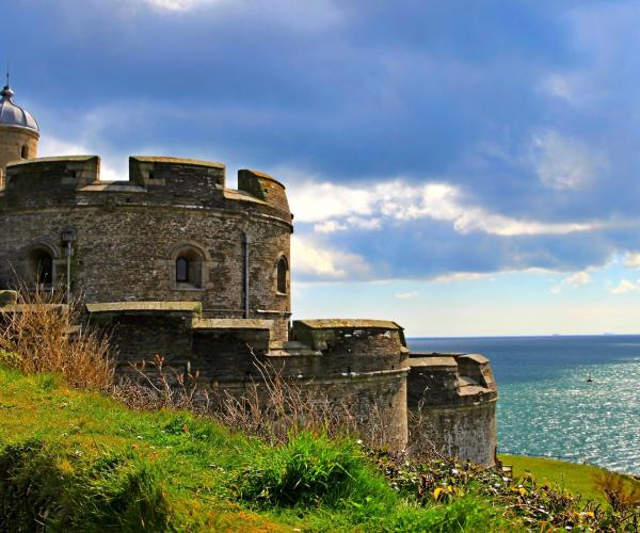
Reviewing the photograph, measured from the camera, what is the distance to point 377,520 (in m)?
3.66

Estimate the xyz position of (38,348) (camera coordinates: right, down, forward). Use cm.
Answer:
(-453, 132, 978)

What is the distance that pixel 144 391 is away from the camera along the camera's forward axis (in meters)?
10.2

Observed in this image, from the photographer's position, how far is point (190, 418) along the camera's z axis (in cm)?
656

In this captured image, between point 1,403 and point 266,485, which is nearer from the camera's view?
point 266,485

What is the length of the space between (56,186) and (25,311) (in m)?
4.52

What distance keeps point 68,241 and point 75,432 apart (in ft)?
30.2

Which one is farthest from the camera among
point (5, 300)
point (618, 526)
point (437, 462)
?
point (5, 300)

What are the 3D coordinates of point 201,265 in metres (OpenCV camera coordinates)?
(-2.83, -0.01, 14.44)

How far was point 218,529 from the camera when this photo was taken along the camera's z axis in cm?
347

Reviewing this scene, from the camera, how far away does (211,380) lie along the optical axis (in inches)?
446

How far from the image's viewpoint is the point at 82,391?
7926 mm

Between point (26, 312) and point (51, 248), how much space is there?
12.0ft

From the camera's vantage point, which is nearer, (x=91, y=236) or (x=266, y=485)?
(x=266, y=485)

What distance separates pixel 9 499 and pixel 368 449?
3.12m

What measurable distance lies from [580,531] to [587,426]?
4740 centimetres

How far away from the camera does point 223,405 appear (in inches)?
432

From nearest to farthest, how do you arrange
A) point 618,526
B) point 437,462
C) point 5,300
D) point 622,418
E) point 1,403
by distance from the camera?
point 618,526, point 437,462, point 1,403, point 5,300, point 622,418

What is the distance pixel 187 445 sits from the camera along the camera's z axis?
220 inches

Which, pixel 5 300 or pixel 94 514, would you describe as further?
pixel 5 300

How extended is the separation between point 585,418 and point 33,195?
48304mm

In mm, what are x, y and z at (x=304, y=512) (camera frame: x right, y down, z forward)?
(-102, 1622, 3998)

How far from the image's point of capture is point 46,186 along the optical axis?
551 inches
